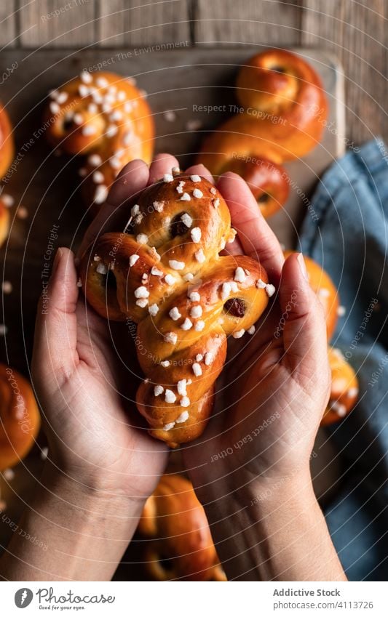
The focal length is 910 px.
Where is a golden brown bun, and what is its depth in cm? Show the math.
Location: (176, 299)
Edges: (172, 176), (180, 442)
Apparent size = √((180 − 172)² + (442 − 176)²) = 266 px
Physical size ≈ 14.5 cm
Distance = focal length × physical size ÷ apparent size = 910 × 14.5 ÷ 266 = 49.6 cm
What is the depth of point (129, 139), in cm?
61.6
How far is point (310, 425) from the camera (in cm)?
51.9
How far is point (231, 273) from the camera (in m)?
0.491
